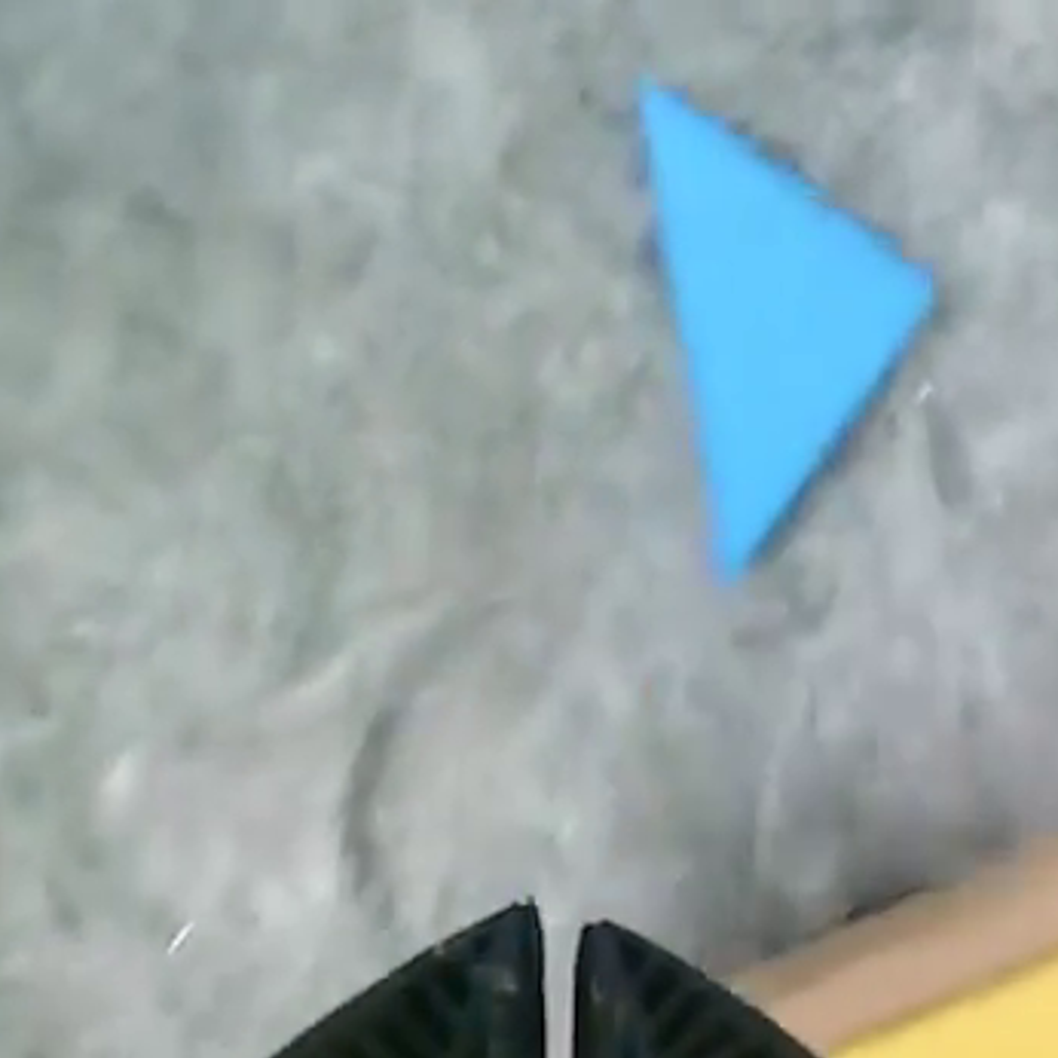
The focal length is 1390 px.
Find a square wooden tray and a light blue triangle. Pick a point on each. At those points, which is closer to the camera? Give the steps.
Square wooden tray: pixel (1038, 873), depth ≈ 16.1 cm
Light blue triangle: pixel (778, 301), depth ≈ 14.0 cm
Comparison: 14.0 < 16.1
Answer: light blue triangle
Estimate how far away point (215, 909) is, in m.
0.160
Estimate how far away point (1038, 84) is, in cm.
13.9
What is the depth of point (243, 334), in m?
0.141
